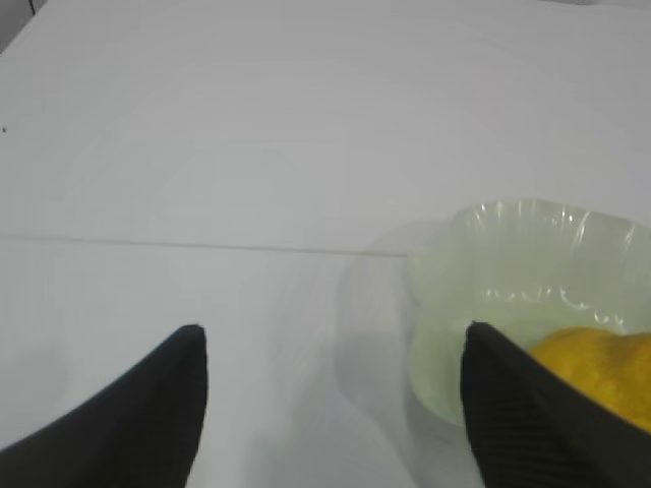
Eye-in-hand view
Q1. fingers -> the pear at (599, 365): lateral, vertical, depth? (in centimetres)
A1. right: 12.6 cm; down: 7.3 cm; forward: 9.8 cm

